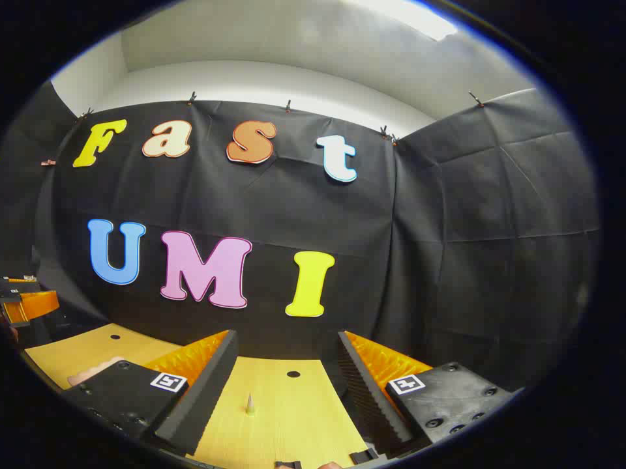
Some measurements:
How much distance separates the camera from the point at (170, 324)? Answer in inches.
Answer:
Looks like 25.3 in.
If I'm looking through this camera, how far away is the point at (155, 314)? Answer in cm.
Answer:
About 62.4 cm from the camera.
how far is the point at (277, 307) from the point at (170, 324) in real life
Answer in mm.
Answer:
Looks like 479 mm.
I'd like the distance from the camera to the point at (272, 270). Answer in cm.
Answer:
Close to 76.0 cm.
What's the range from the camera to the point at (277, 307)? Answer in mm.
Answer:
Somewhere near 757 mm.
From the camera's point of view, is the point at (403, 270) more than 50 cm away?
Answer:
Yes
